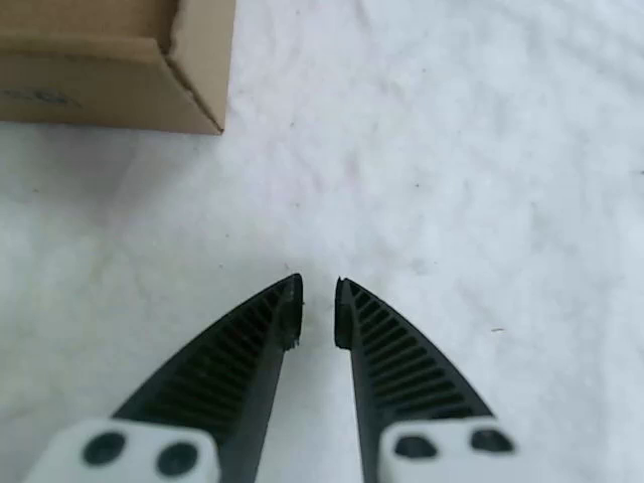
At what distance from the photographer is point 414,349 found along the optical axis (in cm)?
10.6

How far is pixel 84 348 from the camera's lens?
16.9 centimetres

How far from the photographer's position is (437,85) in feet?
0.611

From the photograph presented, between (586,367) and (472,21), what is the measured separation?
0.146 metres

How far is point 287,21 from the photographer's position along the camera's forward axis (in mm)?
183

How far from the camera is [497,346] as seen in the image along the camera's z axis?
177 mm

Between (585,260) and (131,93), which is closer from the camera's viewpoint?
(131,93)

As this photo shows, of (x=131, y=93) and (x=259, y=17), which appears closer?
(x=131, y=93)

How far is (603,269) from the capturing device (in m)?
0.181

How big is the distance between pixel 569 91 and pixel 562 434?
137 mm

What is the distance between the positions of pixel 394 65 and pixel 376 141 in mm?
33

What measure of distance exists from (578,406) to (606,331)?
3.1 cm

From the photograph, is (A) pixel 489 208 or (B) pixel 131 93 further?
(A) pixel 489 208

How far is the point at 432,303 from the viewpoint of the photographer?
17.7 cm

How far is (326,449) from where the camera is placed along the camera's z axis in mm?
170

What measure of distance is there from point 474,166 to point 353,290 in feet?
0.277

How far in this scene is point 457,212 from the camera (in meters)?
0.181

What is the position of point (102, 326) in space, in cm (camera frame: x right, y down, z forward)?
(-8.5, 3.1, 16.9)

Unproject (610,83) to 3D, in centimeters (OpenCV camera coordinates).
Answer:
(11.6, -6.6, 18.9)

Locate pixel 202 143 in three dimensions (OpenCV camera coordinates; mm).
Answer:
(-50, -38, 176)

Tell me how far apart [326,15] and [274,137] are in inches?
2.15
